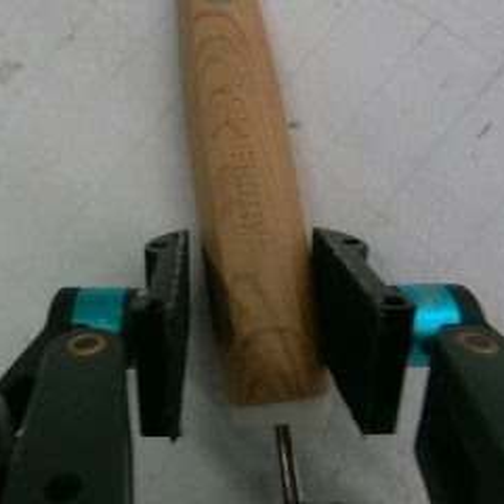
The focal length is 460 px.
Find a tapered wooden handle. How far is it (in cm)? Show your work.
Pixel: (238, 141)
Edge pixels: (198, 206), (296, 192)
Span in pixels = sqrt((296 - 198)**2 + (206 - 192)**2) = 99 px
Actual span ~ 2.2 cm
Depth = focal length * actual span / span in pixels = 460 * 2.2 / 99 = 10.2 cm
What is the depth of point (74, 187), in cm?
12.1
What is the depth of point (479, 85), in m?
0.110
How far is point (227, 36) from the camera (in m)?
0.113
